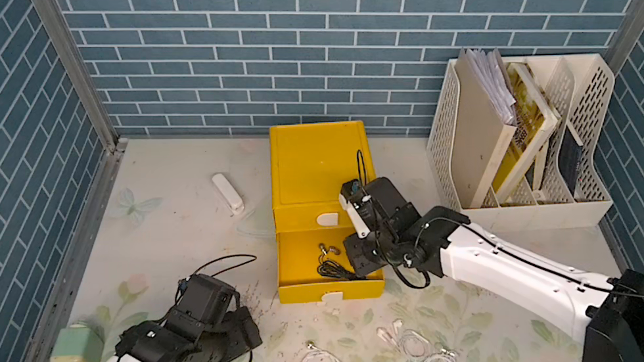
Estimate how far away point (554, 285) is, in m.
0.503
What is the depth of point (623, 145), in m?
1.066
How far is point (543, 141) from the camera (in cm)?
93.8
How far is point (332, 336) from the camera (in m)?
0.909
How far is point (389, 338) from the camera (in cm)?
90.2
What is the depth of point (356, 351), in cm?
88.6
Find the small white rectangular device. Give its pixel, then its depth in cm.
(231, 195), 108.4 cm
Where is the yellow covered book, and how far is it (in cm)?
(535, 123), 91.7 cm
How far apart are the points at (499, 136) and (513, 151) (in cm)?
16.2
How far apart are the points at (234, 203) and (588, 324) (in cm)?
76.2
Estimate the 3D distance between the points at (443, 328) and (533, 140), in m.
0.400
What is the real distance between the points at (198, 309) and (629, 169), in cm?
95.2
